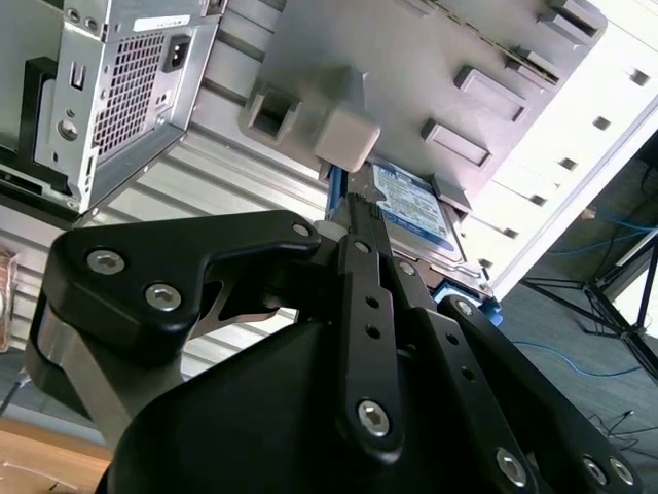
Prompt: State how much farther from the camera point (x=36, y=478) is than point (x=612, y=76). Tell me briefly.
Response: My estimate is 57.5 cm.

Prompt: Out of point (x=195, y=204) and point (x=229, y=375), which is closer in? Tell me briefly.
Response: It looks like point (x=229, y=375) is nearer.

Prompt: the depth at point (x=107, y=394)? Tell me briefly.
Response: That's 6.8 cm.

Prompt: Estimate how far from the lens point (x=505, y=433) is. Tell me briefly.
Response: It's 7.1 cm away.

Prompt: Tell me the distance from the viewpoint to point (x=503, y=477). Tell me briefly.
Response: Point (x=503, y=477) sits about 6.2 cm away.

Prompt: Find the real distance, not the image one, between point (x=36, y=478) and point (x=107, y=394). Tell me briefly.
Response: Best guess: 113.4 cm.

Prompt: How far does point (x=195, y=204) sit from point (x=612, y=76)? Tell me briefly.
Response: The distance is about 37.1 cm.

